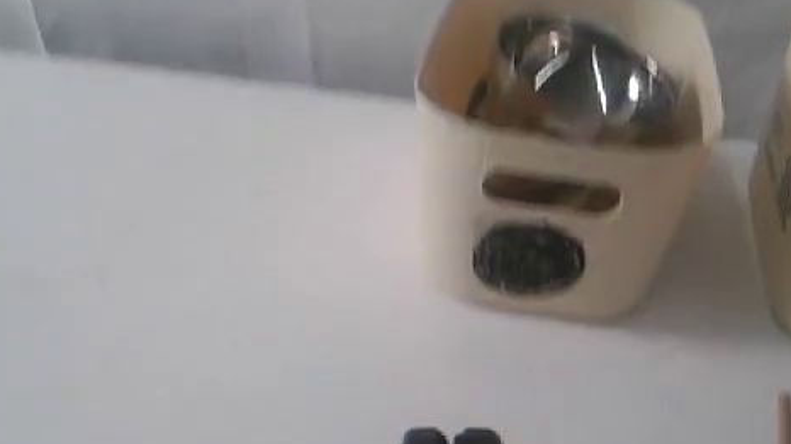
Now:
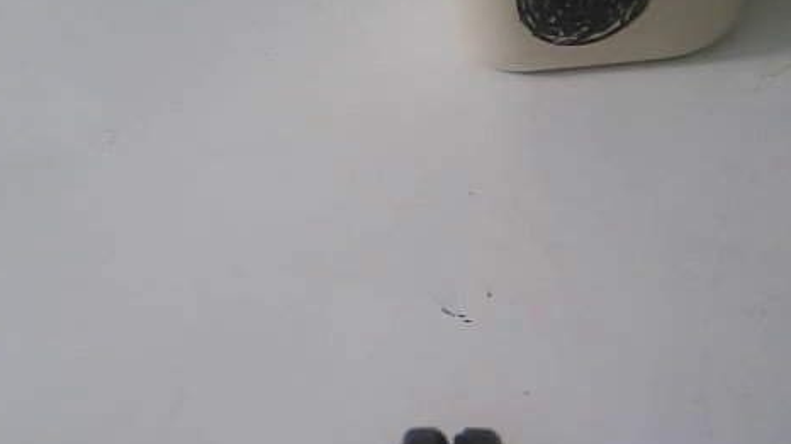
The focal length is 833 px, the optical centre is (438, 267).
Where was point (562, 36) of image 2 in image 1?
[503, 288]
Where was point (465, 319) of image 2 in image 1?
out of view
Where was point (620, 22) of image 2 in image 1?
[549, 289]
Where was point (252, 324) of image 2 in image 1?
out of view
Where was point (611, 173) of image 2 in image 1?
[520, 420]
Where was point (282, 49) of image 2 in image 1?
[270, 221]
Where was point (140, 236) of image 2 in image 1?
[120, 391]
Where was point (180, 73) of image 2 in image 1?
[177, 223]
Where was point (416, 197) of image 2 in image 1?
[361, 405]
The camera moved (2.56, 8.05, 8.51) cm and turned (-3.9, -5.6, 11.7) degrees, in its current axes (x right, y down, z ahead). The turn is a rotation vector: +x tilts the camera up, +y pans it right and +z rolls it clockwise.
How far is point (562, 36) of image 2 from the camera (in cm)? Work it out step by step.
In image 1: (503, 288)
Lens distortion: small
Corrected for the turn = (503, 288) rotated by (3.9, 5.6, -11.7) degrees = (583, 209)
Parallax in y = 209 - 36 = 173 px
Pixels from centre = 209 - 267 = -58 px
Depth = (focal length · move down - pixels from centre · move ahead) / parallax = (833 · 8.05 - (-58) · 8.51) / 173 = (6705.65 - (-493.58)) / 173 = 7199.23 / 173 = 41.6 cm
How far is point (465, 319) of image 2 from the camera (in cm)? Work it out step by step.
In image 1: out of view, so can't triangulate
Estimated depth ≈ 32.0 cm
